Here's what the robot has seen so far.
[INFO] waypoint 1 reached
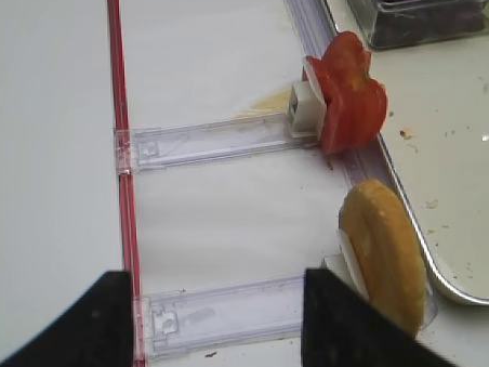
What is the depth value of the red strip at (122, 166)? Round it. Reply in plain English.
The depth at the red strip at (122, 166) is 39 cm.

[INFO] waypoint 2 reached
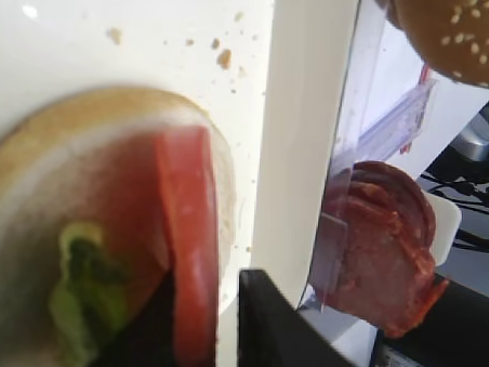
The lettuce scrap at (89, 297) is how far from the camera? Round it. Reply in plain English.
The camera sees the lettuce scrap at (89, 297) at a depth of 11 cm.

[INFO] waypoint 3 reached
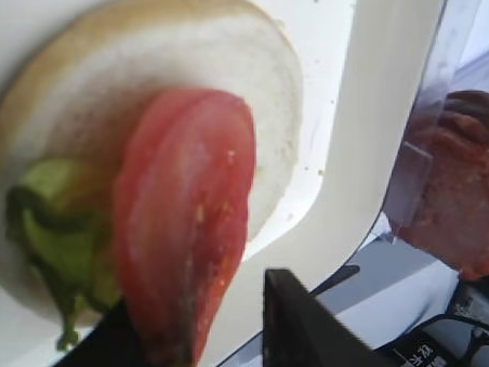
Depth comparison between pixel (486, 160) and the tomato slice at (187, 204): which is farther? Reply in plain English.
In this photo, of pixel (486, 160) and the tomato slice at (187, 204), the more distant one is pixel (486, 160).

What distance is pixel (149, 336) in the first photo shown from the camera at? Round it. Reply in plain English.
Pixel (149, 336) in the first photo shown lies at roughly 33 cm from the camera.

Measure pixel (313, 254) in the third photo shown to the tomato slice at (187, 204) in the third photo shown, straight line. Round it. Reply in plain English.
The distance of pixel (313, 254) in the third photo shown from the tomato slice at (187, 204) in the third photo shown is about 13 cm.

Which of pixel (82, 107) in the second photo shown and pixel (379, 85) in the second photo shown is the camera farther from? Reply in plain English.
Between pixel (82, 107) in the second photo shown and pixel (379, 85) in the second photo shown, the one lying at greater depth is pixel (379, 85) in the second photo shown.

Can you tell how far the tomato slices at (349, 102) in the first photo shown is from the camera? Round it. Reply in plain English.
From where the picture was taken, the tomato slices at (349, 102) in the first photo shown is about 36 cm away.

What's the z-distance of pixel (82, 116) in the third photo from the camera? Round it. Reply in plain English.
In camera coordinates, pixel (82, 116) in the third photo has a depth of 10 cm.

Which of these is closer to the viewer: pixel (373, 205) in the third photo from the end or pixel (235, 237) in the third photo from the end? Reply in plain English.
In the depth comparison of pixel (373, 205) in the third photo from the end and pixel (235, 237) in the third photo from the end, the closer one is pixel (373, 205) in the third photo from the end.

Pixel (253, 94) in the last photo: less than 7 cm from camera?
No

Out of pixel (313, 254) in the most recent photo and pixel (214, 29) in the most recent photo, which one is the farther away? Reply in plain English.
Of the pair pixel (313, 254) in the most recent photo and pixel (214, 29) in the most recent photo, the one farther out is pixel (313, 254) in the most recent photo.

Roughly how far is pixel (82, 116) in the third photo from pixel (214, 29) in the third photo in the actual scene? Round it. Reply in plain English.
Straight-line distance, pixel (82, 116) in the third photo to pixel (214, 29) in the third photo: 3 cm.

